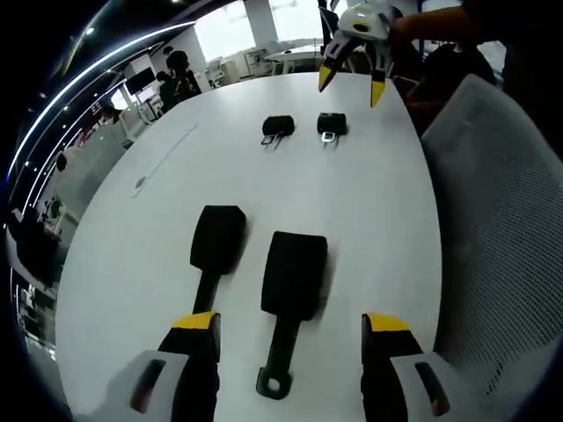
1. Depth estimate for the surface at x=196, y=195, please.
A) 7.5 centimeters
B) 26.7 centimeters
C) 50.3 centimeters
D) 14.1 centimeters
B
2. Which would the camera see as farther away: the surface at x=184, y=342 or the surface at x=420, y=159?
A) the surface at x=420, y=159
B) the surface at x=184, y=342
A
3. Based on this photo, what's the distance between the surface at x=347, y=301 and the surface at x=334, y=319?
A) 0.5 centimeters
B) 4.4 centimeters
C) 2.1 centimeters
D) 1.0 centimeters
C
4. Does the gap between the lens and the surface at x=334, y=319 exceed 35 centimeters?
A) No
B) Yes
A
